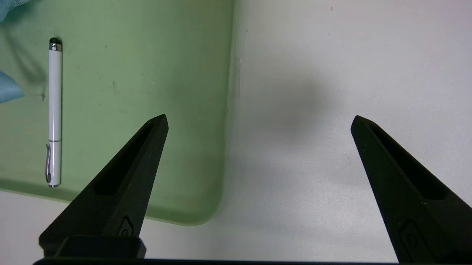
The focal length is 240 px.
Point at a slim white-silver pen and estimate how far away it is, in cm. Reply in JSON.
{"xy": [55, 110], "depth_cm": 21.8}
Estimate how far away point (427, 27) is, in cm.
16.4
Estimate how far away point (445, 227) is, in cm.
6.2
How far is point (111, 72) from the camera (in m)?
0.21
